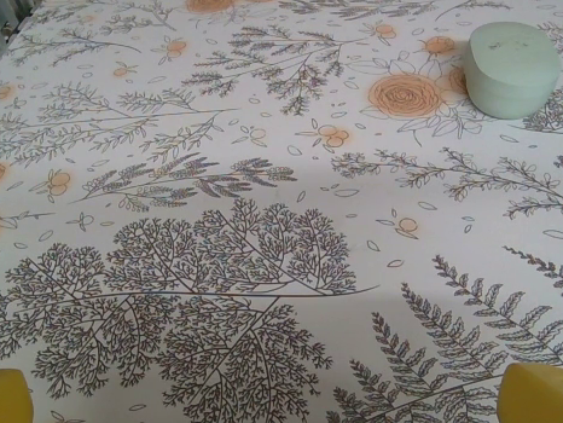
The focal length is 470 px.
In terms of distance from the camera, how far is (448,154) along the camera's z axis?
0.772ft

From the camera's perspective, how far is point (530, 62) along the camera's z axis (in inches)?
9.36

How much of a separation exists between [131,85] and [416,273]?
0.210m

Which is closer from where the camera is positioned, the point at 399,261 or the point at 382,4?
the point at 399,261

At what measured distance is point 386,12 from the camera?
0.328 metres

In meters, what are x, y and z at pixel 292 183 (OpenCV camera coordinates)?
(0.005, -0.014, 0.230)

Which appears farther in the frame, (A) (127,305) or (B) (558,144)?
(B) (558,144)

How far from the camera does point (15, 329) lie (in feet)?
0.610

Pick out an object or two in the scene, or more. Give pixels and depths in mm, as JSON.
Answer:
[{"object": "mint-green charging case", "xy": [512, 68], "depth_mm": 236}]

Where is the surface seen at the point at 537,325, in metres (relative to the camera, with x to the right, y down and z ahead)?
(0.093, 0.042, 0.175)

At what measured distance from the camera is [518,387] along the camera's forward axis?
0.089 m

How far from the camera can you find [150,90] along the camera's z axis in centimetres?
29.0

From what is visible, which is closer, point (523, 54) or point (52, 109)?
point (523, 54)

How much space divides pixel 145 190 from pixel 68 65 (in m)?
0.145

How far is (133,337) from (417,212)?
13.2 cm

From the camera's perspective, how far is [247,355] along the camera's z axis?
17.4 cm

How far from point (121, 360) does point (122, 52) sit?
229 millimetres

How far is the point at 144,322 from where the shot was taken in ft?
0.608
